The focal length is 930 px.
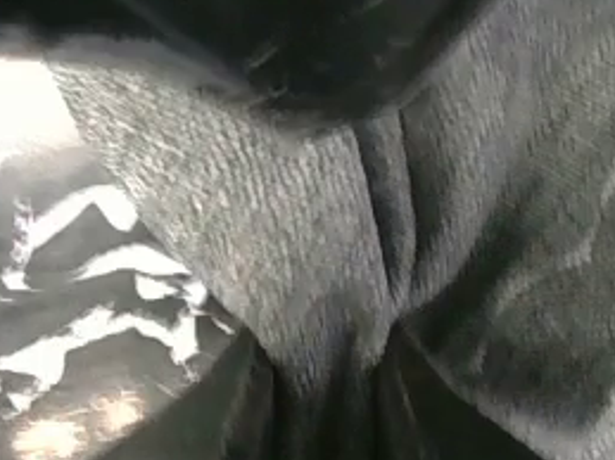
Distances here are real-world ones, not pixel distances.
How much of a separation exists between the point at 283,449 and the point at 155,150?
4.6cm

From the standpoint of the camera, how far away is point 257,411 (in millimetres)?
124

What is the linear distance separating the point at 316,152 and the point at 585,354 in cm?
5.2

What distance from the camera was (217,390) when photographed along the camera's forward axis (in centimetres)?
10.6

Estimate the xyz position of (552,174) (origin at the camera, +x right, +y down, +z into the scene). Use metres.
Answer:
(0.036, -0.008, 0.134)

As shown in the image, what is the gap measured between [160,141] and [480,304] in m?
0.053

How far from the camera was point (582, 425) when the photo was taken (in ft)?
0.473

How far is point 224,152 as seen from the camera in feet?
0.420

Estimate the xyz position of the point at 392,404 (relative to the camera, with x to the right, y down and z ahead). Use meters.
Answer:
(0.011, 0.023, 0.122)

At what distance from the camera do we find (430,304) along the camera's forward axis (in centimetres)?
13.7

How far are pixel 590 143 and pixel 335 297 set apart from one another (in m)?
0.043

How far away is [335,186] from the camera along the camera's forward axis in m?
0.126

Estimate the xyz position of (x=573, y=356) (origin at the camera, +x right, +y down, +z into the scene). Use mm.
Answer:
(40, 19, 138)

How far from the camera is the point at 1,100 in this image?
0.140 meters

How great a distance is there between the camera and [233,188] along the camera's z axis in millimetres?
130

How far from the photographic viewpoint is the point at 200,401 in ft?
0.333
